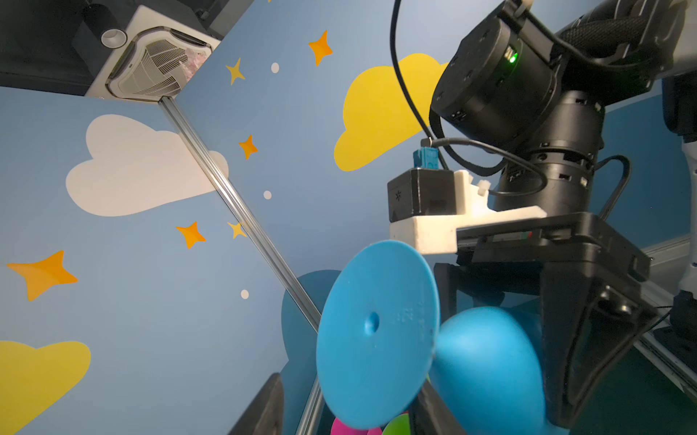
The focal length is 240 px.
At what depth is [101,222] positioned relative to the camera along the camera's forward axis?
1.471ft

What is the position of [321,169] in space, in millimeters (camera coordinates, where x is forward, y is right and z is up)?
(670, -61, 184)

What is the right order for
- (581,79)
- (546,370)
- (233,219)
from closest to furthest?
(546,370)
(581,79)
(233,219)

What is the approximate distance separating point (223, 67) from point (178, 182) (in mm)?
298

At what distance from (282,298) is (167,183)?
42.2cm

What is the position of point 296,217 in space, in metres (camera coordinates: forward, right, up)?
(0.739, -0.143, 0.069)

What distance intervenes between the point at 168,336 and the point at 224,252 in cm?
23.7

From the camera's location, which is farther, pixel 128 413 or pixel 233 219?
pixel 233 219

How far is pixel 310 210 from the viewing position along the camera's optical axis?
0.722 m

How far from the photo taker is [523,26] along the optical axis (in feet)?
0.487

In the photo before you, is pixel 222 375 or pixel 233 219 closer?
pixel 222 375

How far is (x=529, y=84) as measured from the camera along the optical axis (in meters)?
0.151

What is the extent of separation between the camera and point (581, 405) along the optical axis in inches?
4.85

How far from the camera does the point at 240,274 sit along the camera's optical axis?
0.672 m

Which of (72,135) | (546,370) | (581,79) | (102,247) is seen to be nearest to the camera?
(546,370)

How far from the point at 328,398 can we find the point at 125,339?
485 mm

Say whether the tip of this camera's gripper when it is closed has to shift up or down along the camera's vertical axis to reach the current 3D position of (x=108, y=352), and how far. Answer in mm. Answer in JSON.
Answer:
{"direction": "down", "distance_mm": 111}

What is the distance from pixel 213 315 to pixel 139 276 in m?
0.162

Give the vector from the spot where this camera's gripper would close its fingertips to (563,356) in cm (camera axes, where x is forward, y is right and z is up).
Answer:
(2.6, 11.0, -0.2)

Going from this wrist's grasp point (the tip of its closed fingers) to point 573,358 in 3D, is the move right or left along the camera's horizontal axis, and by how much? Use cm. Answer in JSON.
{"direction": "right", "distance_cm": 11.5}

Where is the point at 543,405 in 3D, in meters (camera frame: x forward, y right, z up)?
(0.118, 0.097, -0.073)

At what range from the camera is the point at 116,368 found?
38.7 centimetres

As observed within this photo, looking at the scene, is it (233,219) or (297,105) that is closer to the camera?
(297,105)

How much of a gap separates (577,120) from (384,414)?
209 millimetres

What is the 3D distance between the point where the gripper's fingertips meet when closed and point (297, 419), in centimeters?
68.5

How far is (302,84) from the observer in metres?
0.601

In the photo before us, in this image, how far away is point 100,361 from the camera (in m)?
0.376
